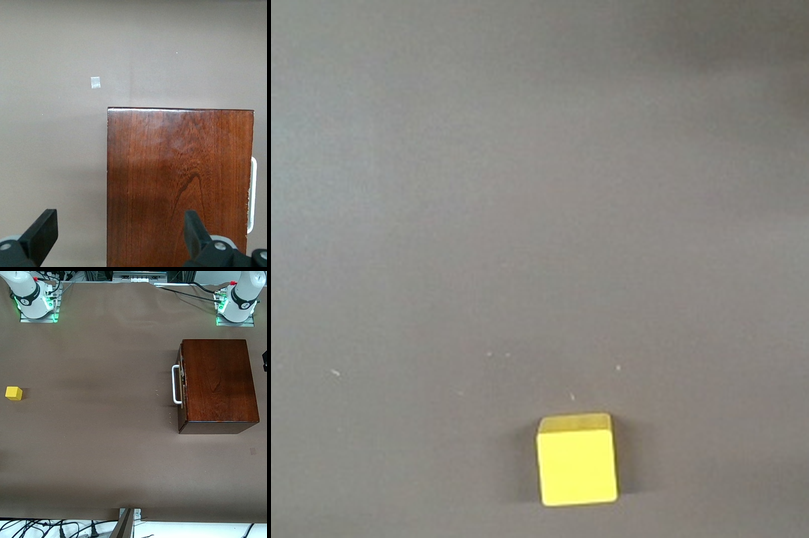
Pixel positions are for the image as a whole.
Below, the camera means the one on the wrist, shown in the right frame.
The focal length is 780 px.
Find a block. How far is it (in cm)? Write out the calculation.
Location: (578, 459)
Endpoints: (536, 463), (615, 456)
Size in the image = sqrt((615 - 536)**2 + (463 - 456)**2) = 79 px
Real size ~ 5.1 cm
Distance = focal length * real size / size in the image = 780 * 5.1 / 79 = 50.4 cm
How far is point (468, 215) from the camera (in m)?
0.531
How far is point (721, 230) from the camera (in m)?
0.529
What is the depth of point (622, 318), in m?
0.539
